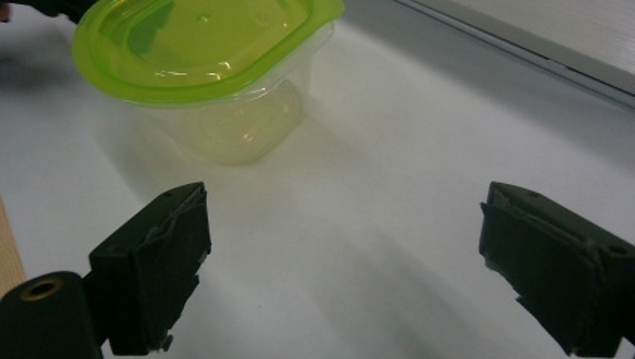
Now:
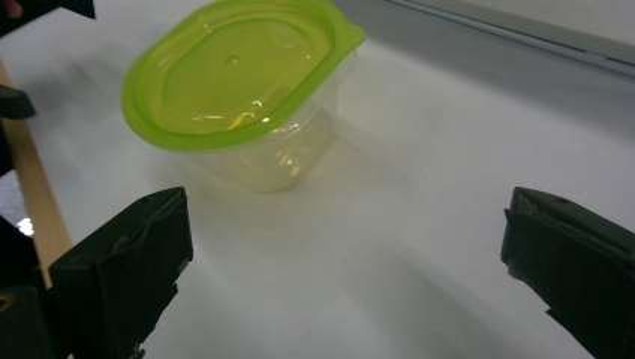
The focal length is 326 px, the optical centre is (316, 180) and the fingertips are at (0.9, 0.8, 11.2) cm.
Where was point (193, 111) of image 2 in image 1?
[156, 66]
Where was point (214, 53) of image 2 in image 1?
[185, 8]
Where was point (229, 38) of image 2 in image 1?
out of view
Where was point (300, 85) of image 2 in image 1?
[273, 48]
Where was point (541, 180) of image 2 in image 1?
[504, 175]
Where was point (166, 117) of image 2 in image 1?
[126, 69]
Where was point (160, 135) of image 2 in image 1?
[117, 85]
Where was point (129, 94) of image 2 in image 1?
[85, 41]
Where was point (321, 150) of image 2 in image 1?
[288, 127]
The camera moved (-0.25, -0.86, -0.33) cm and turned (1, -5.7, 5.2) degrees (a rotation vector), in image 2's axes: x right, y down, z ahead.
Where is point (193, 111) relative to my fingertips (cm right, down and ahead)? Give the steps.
In image 1: (156, 66)
Lens distortion: small
Corrected for the turn = (156, 66) rotated by (-1, 5.7, -5.2) degrees = (186, 90)
Parallax in y = 90 - 111 = -21 px
Pixels from centre = 90 - 180 = -90 px
Depth = (focal length * move down - pixels from centre * move ahead) / parallax = (326 * (-0.86) - (-90) * (-0.33)) / (-21) = (-280.36 - 29.7) / (-21) = -310.06 / (-21) = 14.8 cm
Right of the camera = (x - centre x) * depth / focal length = (193 - 316) * 14.8 / 326 = -5.6 cm
Down from the camera = (y - centre y) * depth / focal length = (111 - 180) * 14.8 / 326 = -3.1 cm
From the fingertips = (right, down, depth) - fingertips = (-5.6, -3.1, 14.8) - (0.9, 0.8, 11.2) = (-6.5, -3.9, 3.6) cm
Between the fingers? no
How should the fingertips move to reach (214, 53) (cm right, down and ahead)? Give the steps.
In image 1: (185, 8)
Lens distortion: small
Corrected for the turn = (185, 8) rotated by (-1, 5.7, -5.2) degrees = (208, 32)
Parallax in y = 32 - 53 = -21 px
Pixels from centre = 32 - 180 = -148 px
Depth = (focal length * move down - pixels from centre * move ahead) / parallax = (326 * (-0.86) - (-148) * (-0.33)) / (-21) = (-280.36 - 48.84) / (-21) = -329.2 / (-21) = 15.7 cm
Right of the camera = (x - centre x) * depth / focal length = (214 - 316) * 15.7 / 326 = -4.9 cm
Down from the camera = (y - centre y) * depth / focal length = (53 - 180) * 15.7 / 326 = -6.1 cm
From the fingertips = (right, down, depth) - fingertips = (-4.9, -6.1, 15.7) - (0.9, 0.8, 11.2) = (-5.8, -6.9, 4.5) cm
Between the fingers? no
